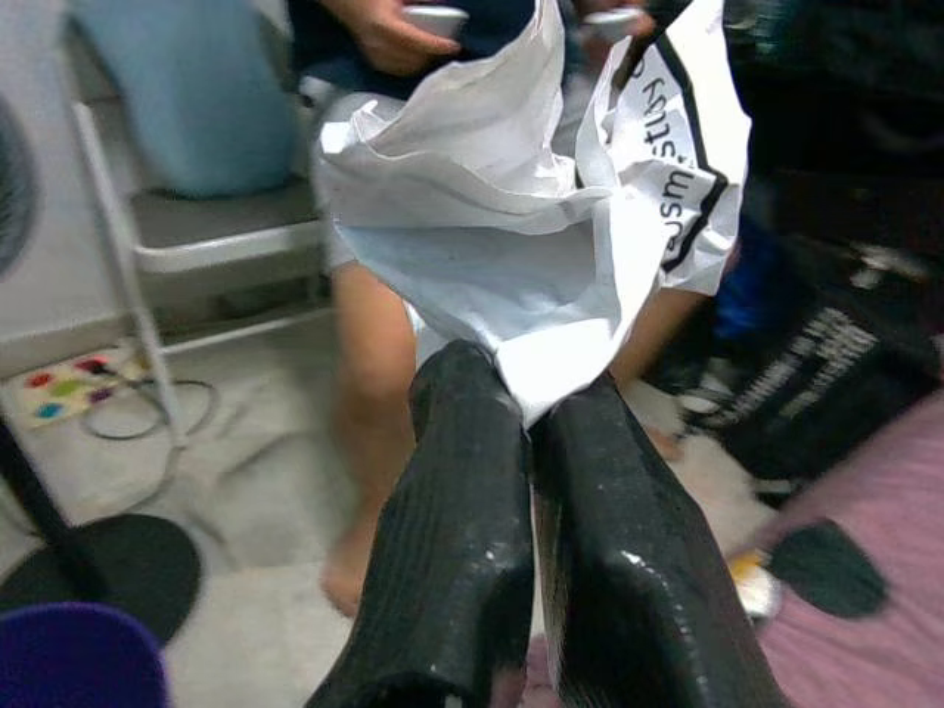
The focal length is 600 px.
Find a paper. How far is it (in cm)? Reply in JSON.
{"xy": [453, 199], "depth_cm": 9.1}
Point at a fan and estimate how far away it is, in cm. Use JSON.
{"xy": [133, 561], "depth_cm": 90.9}
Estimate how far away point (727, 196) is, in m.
0.104
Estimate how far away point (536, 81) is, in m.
0.084
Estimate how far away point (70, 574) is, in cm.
83.0
